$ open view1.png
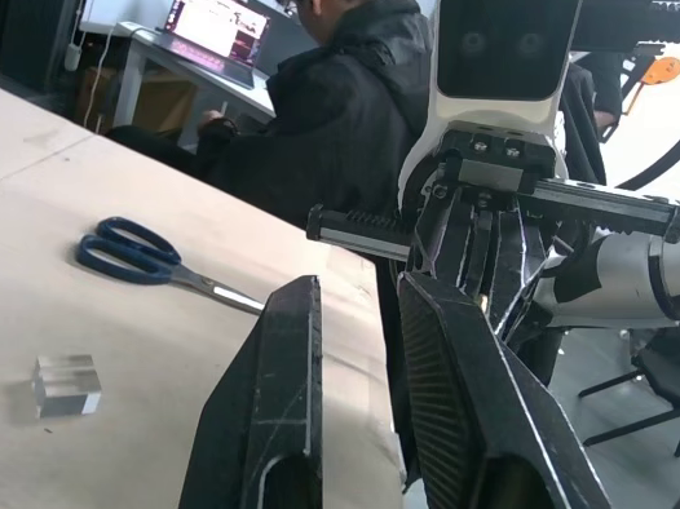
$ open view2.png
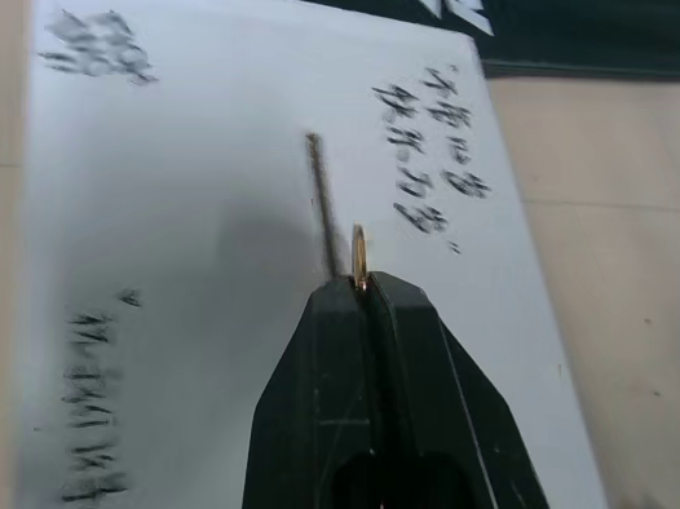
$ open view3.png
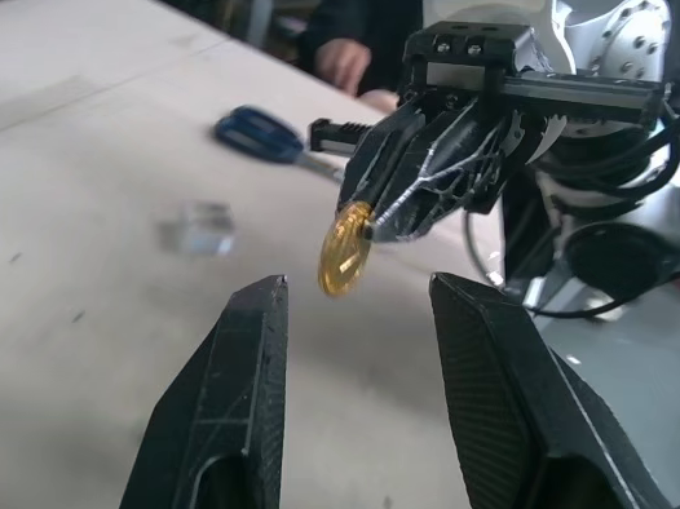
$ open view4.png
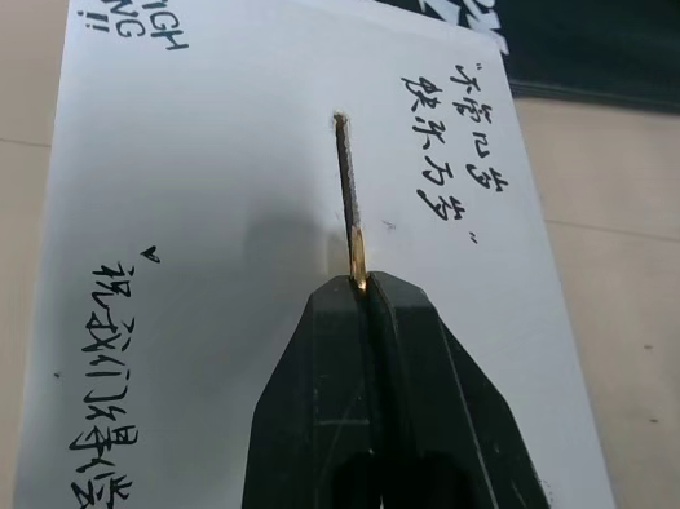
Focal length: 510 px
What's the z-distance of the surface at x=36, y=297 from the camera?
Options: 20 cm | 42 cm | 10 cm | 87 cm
10 cm
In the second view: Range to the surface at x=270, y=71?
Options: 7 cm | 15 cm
15 cm
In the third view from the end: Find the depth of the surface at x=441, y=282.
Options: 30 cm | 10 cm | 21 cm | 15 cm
15 cm
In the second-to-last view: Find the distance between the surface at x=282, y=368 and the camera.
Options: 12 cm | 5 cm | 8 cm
8 cm
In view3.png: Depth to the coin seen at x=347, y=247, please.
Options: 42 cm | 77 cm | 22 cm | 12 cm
12 cm
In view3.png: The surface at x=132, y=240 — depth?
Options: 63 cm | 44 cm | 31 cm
31 cm
